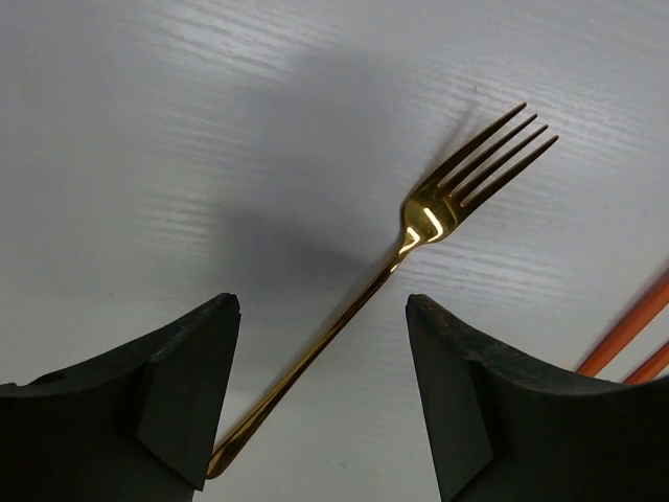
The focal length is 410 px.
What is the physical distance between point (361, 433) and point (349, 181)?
122 mm

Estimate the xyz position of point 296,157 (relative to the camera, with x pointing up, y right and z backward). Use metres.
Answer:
(0.036, -0.015, -0.147)

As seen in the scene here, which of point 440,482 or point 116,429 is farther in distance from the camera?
point 440,482

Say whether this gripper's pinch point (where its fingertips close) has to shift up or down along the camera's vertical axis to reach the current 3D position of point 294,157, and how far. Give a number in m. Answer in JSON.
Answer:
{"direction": "up", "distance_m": 0.052}

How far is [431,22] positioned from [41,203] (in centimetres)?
15.0

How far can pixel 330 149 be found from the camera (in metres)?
0.147

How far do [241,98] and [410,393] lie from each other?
14.5cm

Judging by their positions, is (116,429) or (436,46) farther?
(436,46)

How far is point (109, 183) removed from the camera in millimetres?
145

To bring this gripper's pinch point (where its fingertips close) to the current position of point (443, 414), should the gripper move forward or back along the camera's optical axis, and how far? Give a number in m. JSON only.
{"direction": "back", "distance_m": 0.048}

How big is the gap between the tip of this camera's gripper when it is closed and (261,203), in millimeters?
42

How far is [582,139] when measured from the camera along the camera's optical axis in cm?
15.2

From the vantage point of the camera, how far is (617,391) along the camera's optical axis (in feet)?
0.138

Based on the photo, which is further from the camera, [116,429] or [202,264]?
[202,264]

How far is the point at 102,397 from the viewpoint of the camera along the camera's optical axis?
0.066m

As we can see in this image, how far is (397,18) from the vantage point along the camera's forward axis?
5.22 inches

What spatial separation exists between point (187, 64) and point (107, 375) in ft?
0.338

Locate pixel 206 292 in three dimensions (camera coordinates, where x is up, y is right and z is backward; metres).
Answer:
(-0.014, -0.052, -0.164)

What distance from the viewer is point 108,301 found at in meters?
0.162

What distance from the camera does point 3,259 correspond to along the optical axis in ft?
0.501

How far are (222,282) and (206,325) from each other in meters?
0.048

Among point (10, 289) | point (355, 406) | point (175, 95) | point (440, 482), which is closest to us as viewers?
point (440, 482)

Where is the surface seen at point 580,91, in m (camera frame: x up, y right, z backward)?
(0.059, 0.087, -0.146)

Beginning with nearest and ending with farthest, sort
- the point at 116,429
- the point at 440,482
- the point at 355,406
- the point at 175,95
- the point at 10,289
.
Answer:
the point at 116,429, the point at 440,482, the point at 175,95, the point at 10,289, the point at 355,406

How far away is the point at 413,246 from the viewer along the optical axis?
6.37 inches

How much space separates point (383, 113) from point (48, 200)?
0.124m

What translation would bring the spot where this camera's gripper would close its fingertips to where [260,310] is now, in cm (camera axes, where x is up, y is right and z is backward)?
(-0.6, -2.6, -1.9)
